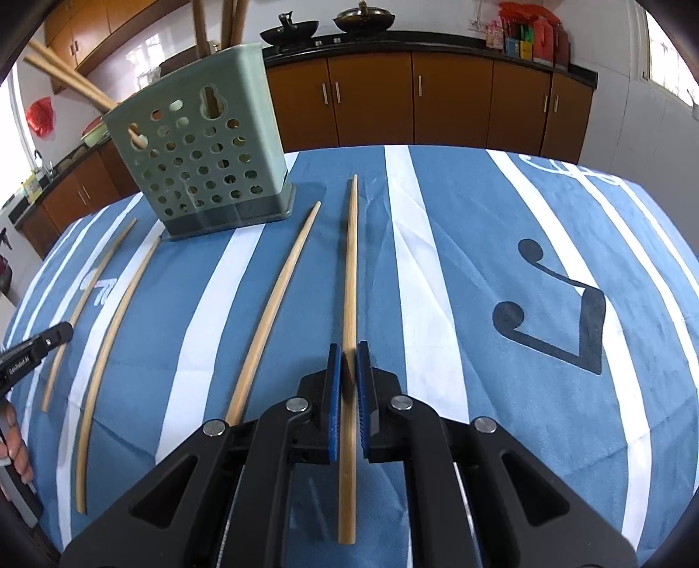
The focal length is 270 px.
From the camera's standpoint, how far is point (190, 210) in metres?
0.202

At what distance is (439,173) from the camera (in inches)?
9.68

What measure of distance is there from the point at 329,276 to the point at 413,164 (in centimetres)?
17.3

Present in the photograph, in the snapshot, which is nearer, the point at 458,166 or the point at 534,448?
the point at 534,448

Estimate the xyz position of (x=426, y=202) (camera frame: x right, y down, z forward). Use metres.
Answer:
(0.065, -0.068, 0.214)

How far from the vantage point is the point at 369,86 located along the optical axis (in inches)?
39.31

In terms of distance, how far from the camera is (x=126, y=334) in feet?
0.511

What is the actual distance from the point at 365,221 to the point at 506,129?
1.458m

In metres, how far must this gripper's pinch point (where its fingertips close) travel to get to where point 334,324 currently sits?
0.025

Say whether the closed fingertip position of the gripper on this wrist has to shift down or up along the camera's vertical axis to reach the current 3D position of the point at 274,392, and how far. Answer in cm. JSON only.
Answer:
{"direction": "down", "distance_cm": 1.8}

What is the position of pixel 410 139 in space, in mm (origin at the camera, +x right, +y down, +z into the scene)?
(313, -733, 1211)

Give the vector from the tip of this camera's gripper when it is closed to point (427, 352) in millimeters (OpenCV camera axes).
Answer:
(39, -1, 1)

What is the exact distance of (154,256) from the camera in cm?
21.3

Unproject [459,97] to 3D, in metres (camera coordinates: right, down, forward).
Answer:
(0.540, -0.911, 1.005)

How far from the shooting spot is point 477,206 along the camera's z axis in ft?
0.678

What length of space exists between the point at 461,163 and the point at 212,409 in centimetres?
31.5

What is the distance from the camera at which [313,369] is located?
131mm

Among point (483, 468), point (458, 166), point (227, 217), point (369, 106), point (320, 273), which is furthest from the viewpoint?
point (369, 106)

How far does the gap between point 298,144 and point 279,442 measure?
1406 millimetres

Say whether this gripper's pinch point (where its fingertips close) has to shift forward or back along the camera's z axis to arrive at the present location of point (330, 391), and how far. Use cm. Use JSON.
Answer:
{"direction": "back", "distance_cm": 4.5}

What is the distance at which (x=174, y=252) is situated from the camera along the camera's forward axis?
0.211m

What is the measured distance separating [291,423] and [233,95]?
18.2cm

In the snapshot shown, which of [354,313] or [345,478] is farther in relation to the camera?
[354,313]

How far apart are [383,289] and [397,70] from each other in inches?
49.48

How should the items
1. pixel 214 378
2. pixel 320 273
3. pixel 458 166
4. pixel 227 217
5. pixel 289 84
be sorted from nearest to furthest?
pixel 214 378 → pixel 320 273 → pixel 227 217 → pixel 458 166 → pixel 289 84

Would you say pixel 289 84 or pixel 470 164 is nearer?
pixel 470 164

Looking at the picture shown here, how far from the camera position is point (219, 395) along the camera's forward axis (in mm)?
124
